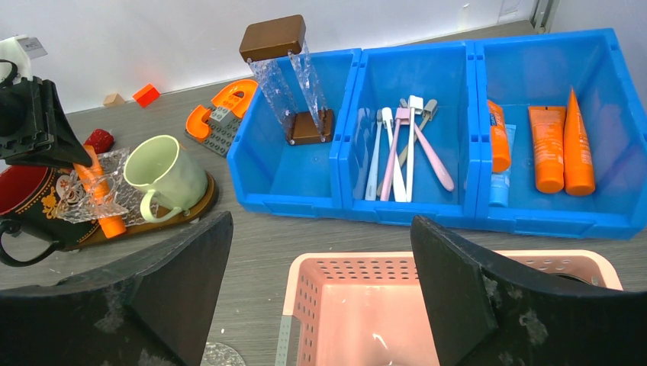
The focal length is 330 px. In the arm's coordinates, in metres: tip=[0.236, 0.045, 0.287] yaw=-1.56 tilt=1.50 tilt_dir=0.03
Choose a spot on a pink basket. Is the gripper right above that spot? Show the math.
Pink basket: at (353, 322)
Where the gripper would land: (386, 336)
Gap right in the image ≈ -0.036 m
Gap up in the image ≈ 0.017 m
Image right, in the arm's axes = (cos(yaw), sin(yaw)) = (cos(-1.56), sin(-1.56)) = (0.011, -1.000)
Image up, in the arm's axes = (-sin(yaw), cos(yaw)) = (1.000, 0.011)
Move = gap right × image right + gap up × image up = -0.036 × (0.011, -1.000) + 0.017 × (1.000, 0.011) = (0.017, 0.036) m
Target = tip + move = (0.236, 0.045) + (0.017, 0.036) = (0.253, 0.081) m
Distance to move = √(0.017² + 0.036²) = 0.040 m
Lined up (within 0.02 m)? 0.040 ≥ 0.02, so no
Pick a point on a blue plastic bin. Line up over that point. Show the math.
Blue plastic bin: at (531, 68)
Where the gripper would land: (386, 336)
Gap right in the image ≈ 0.234 m
Gap up in the image ≈ 0.310 m
Image right, in the arm's axes = (cos(yaw), sin(yaw)) = (cos(-1.56), sin(-1.56)) = (0.011, -1.000)
Image up, in the arm's axes = (-sin(yaw), cos(yaw)) = (1.000, 0.011)
Move = gap right × image right + gap up × image up = 0.234 × (0.011, -1.000) + 0.310 × (1.000, 0.011) = (0.313, -0.231) m
Target = tip + move = (0.236, 0.045) + (0.313, -0.231) = (0.549, -0.186) m
Distance to move = √(0.313² + (-0.231)²) = 0.389 m
Lined up to begin with (within 0.02 m)? 0.389 ≥ 0.02, so no
